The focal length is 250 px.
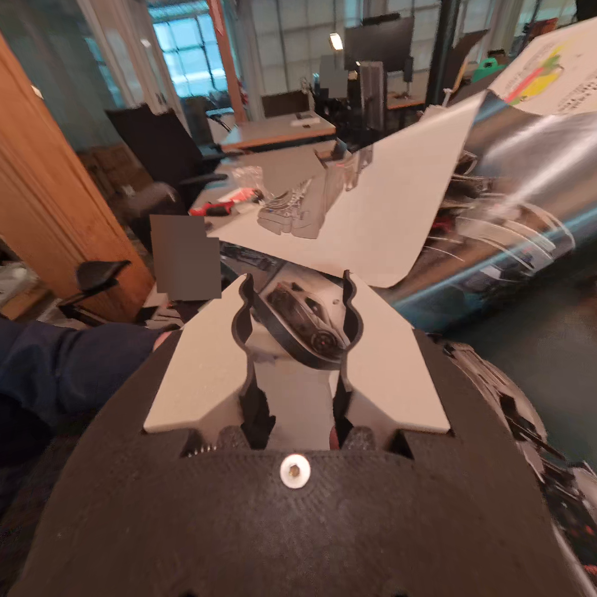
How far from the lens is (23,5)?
95.57 inches

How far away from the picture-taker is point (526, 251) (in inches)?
4.69

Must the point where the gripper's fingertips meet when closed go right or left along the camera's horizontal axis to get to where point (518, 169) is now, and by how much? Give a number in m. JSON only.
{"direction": "right", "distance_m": 0.113}

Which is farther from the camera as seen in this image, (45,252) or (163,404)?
(45,252)

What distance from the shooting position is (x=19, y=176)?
50.9 centimetres

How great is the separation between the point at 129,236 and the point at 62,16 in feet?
8.406

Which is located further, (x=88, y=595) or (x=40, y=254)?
(x=40, y=254)

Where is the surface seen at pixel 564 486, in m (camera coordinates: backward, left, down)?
(-0.095, -0.100, 0.071)

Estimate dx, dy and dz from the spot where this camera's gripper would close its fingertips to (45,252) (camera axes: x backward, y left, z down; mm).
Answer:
(-463, 623, -99)

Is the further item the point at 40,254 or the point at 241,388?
the point at 40,254

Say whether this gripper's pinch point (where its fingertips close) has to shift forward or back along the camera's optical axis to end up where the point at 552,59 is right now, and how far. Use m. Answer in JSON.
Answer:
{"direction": "forward", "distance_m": 0.074}

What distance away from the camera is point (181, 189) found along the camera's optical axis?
1.199 metres

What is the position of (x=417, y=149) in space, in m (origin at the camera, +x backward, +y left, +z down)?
(-0.135, -0.064, -0.080)

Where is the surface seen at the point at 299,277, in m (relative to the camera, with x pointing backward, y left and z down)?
(-0.158, 0.000, -0.013)

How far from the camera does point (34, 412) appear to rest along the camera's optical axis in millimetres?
352

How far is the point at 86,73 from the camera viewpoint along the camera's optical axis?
297.5 cm

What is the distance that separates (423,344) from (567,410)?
7.5 cm

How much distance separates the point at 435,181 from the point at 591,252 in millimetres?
83

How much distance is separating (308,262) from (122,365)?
34.8cm

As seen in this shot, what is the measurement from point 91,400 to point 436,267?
469 mm

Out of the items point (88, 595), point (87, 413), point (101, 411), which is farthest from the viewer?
point (87, 413)

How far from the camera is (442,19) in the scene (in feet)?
2.198

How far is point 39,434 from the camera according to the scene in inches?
14.50

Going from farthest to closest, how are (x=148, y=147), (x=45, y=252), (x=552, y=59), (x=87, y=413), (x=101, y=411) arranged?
(x=148, y=147) > (x=45, y=252) > (x=87, y=413) > (x=552, y=59) > (x=101, y=411)

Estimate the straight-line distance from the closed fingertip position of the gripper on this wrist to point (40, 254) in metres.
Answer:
0.794

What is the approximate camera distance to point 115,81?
10.528 feet

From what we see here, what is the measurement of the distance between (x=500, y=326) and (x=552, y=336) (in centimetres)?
2.3
